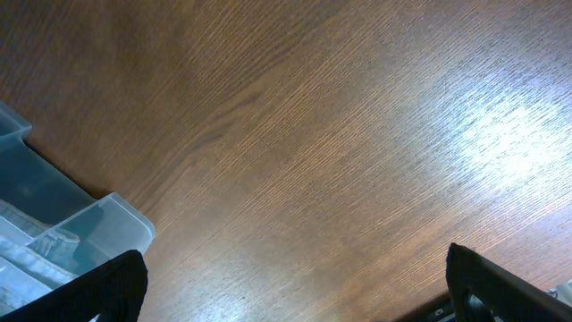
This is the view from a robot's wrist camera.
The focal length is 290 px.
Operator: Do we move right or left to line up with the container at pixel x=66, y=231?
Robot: left
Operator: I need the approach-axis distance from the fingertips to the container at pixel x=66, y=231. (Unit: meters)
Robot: 0.147
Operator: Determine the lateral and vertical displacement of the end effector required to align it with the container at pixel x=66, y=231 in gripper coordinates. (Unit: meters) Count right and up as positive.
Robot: -0.207, -0.104
